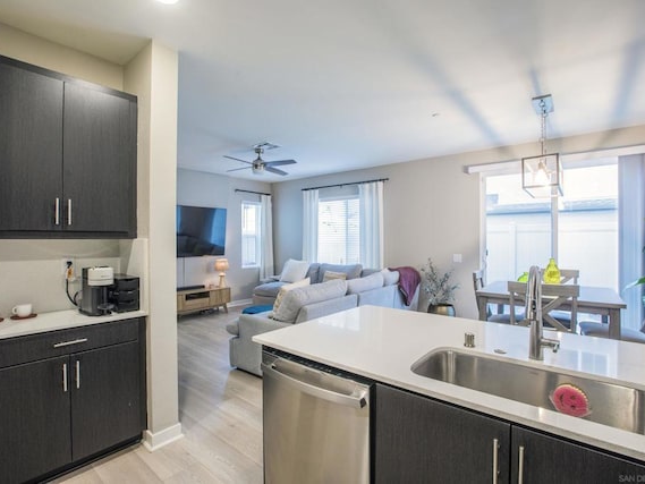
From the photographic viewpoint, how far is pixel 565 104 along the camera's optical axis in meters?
3.22

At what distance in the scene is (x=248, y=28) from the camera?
2078 mm

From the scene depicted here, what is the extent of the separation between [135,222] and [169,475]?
161cm

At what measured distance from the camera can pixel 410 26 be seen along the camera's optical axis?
2053 mm

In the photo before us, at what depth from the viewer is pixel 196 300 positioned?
5643 millimetres

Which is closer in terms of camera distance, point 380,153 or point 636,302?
point 636,302

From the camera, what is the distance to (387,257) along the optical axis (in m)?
5.91

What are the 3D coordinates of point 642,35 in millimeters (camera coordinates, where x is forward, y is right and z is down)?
(2132, 2011, -1299)

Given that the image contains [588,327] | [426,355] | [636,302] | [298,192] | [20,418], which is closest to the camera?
[426,355]

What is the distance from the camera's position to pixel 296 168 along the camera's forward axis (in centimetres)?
613

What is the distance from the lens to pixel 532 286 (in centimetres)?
137

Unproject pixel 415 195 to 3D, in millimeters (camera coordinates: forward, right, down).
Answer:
(5554, 1534, -769)

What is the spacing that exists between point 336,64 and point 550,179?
79.9 inches

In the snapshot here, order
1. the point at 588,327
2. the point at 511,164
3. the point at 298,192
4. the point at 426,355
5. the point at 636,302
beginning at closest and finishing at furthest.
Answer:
the point at 426,355 < the point at 588,327 < the point at 636,302 < the point at 511,164 < the point at 298,192

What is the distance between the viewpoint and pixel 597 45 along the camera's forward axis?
2.24m

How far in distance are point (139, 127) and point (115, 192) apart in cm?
48

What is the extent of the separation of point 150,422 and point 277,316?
4.30 feet

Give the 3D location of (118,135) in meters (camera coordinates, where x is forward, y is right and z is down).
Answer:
(2.24, -1.38, -0.72)

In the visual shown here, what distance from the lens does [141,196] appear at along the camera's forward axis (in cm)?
230

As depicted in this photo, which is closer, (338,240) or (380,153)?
(380,153)

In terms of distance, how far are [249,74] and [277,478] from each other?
8.83 feet

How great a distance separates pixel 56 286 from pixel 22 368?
694 mm

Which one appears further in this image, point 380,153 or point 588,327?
point 380,153
